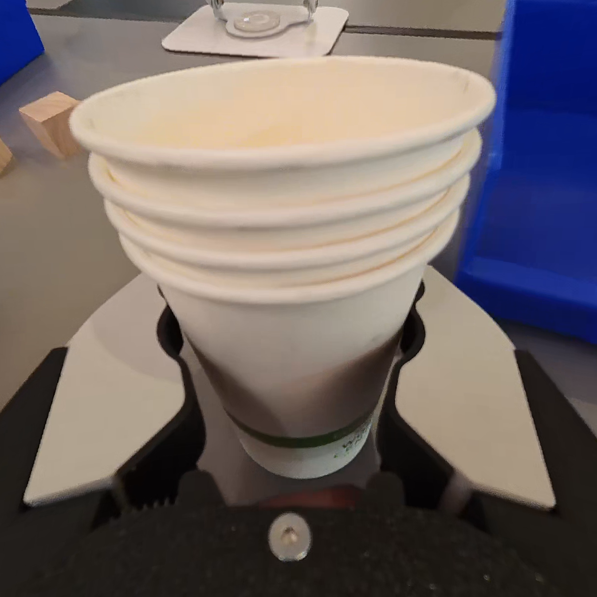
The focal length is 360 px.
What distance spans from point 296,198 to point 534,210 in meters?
0.272

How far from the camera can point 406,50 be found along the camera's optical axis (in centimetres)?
42.5

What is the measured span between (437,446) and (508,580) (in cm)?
2.1

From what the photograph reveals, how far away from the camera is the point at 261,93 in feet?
0.367

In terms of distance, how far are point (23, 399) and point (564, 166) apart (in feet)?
1.205

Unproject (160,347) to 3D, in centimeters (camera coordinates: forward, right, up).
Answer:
(8.6, -3.4, -1.2)

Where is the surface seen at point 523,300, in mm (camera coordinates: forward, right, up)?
(174, 108, -1)

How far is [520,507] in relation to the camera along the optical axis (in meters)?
0.058

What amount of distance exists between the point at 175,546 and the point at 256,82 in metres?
0.119

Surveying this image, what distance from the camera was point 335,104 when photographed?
0.110 metres

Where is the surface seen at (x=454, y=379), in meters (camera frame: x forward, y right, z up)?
(0.079, 0.034, -0.018)

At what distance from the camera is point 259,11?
493 millimetres

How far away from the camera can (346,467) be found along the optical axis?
0.172 meters

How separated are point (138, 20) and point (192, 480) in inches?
26.65

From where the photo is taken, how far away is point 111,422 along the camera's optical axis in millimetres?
69

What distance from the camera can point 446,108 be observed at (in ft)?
0.267

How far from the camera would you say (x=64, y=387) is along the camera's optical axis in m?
0.076
